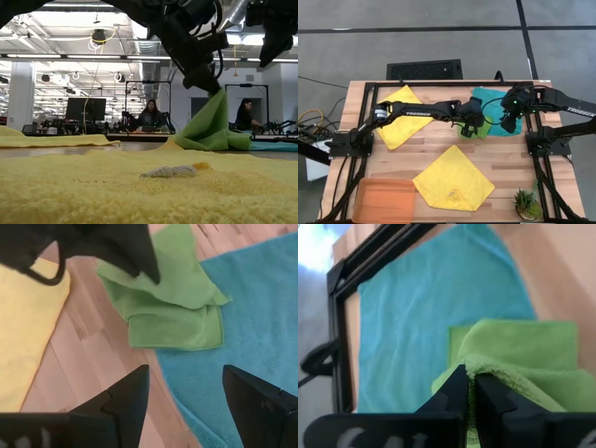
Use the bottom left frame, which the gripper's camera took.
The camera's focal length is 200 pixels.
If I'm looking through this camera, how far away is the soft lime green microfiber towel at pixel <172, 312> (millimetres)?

roughly 279 millimetres

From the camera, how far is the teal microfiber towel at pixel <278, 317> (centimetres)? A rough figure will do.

roughly 28 centimetres

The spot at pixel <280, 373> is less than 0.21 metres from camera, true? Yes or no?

no

